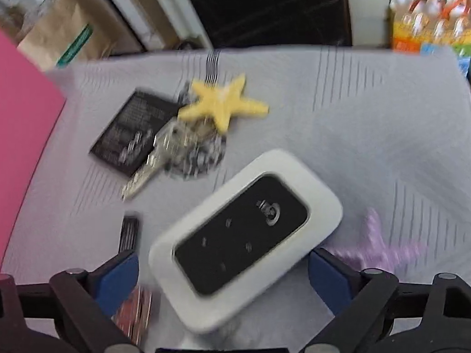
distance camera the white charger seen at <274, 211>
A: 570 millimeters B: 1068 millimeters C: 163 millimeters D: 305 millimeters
C
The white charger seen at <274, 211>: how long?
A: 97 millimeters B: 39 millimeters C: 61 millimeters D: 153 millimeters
A
